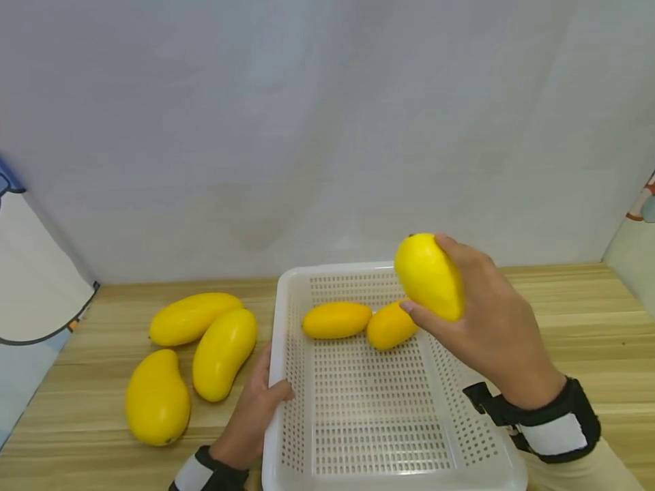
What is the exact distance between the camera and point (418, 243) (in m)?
0.367

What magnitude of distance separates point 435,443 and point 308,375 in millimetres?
199

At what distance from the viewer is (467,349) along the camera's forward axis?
12.51 inches

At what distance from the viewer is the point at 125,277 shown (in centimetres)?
69.4

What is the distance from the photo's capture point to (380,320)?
0.569m

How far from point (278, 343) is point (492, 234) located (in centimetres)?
45.2

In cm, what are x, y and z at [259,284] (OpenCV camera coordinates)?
(-13.7, 8.8, 69.4)

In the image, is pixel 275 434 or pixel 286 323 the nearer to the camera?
pixel 275 434

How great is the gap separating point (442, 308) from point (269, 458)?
0.834 feet

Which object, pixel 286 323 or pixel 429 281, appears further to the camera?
pixel 286 323

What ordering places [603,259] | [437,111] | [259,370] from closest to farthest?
[259,370]
[437,111]
[603,259]

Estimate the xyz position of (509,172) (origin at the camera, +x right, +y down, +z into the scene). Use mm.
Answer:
(297, -132, 575)

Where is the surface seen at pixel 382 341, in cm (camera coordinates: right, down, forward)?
(8.8, 16.9, 55.5)

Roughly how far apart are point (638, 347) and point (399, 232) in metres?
0.414

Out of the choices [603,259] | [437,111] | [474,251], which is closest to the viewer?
[474,251]

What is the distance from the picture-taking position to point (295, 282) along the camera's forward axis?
55.5cm

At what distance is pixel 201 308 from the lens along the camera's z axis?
1.911ft

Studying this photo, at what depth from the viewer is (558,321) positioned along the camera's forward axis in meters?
0.594

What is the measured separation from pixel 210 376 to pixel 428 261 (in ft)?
1.208

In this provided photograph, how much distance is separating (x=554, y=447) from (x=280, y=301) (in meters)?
0.360

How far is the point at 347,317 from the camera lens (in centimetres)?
55.9

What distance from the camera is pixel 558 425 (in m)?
0.288

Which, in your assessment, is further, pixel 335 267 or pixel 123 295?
pixel 123 295
